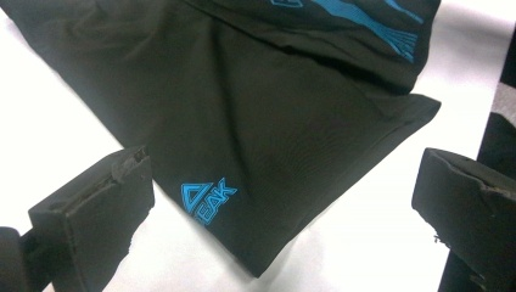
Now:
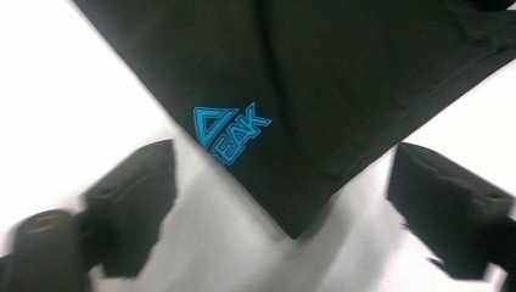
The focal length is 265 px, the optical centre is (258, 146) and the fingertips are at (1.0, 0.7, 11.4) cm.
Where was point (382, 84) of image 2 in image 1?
[320, 155]
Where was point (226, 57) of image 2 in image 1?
[204, 145]
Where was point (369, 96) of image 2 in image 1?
[311, 165]
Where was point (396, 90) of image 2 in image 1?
[331, 159]
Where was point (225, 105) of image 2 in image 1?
[204, 180]
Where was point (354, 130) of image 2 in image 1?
[301, 192]
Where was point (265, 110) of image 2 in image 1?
[232, 182]
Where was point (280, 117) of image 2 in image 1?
[243, 186]
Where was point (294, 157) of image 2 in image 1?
[255, 215]
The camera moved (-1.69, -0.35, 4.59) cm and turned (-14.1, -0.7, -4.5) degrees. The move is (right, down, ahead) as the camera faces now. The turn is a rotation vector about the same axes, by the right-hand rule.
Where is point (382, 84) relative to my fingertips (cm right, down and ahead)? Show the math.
Same point in image 1: (320, 155)
Lens distortion: small
Corrected for the turn = (320, 155) rotated by (14.1, 0.7, 4.5) degrees = (326, 94)
Parallax in x = 326 − 382 = -56 px
Pixels from centre = 326 − 258 = 68 px
Depth = (focal length × move right − pixels from centre × move ahead) / parallax = (265 × (-1.69) − 68 × 4.59) / (-56) = (-447.85 − 312.12) / (-56) = -759.97 / (-56) = 13.6 cm
Right of the camera = (x − centre x) × depth / focal length = (382 − 258) × 13.6 / 265 = 6.4 cm
Down from the camera = (y − centre y) × depth / focal length = (84 − 146) × 13.6 / 265 = -3.2 cm
Offset = (right, down, depth) − fingertips = (6.4, -3.2, 13.6) − (1.0, 0.7, 11.4) = (5.4, -3.9, 2.2) cm
Would the fingertips close on that exact spot? no
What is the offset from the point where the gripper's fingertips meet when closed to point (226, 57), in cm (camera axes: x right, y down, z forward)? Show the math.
Same point in image 1: (204, 145)
Lens distortion: small
Corrected for the turn = (204, 145) rotated by (14.1, 0.7, 4.5) degrees = (208, 74)
Parallax in x = 208 − 226 = -18 px
Pixels from centre = 208 − 258 = -50 px
Depth = (focal length × move right − pixels from centre × move ahead) / parallax = (265 × (-1.69) − (-50) × 4.59) / (-18) = (-447.85 − (-229.5)) / (-18) = -218.35 / (-18) = 12.1 cm
Right of the camera = (x − centre x) × depth / focal length = (226 − 258) × 12.1 / 265 = -1.5 cm
Down from the camera = (y − centre y) × depth / focal length = (57 − 146) × 12.1 / 265 = -4.1 cm
Offset = (right, down, depth) − fingertips = (-1.5, -4.1, 12.1) − (1.0, 0.7, 11.4) = (-2.5, -4.8, 0.7) cm
Would the fingertips close on that exact spot? no
